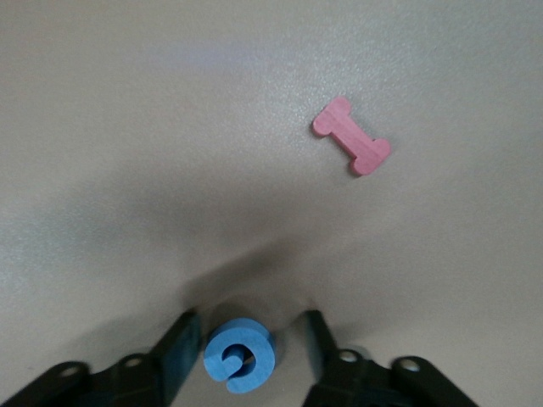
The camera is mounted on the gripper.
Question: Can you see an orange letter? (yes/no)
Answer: no

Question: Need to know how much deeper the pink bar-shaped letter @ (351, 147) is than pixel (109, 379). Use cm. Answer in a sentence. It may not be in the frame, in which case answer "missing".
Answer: The gap is 2.4 cm.

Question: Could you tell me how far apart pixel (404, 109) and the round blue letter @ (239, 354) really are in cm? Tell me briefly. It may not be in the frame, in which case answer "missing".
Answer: Somewhere around 12.7 cm.

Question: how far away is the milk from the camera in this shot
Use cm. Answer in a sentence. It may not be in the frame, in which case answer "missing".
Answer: missing

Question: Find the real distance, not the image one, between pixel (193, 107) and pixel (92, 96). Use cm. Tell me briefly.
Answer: Around 4.1 cm, point to point.

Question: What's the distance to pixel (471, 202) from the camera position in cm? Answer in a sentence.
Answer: It's roughly 14.3 cm from the lens.

